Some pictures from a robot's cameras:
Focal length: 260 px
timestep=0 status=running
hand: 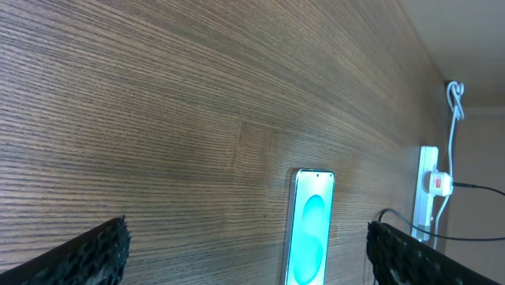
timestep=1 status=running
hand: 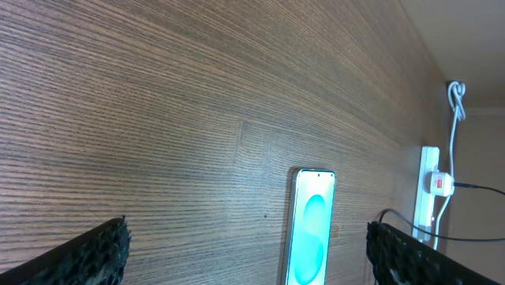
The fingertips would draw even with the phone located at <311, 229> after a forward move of 13 cm.
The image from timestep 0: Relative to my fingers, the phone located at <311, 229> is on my right.
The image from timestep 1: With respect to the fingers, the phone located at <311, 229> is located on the right.
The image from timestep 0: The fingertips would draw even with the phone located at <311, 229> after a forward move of 13 cm.
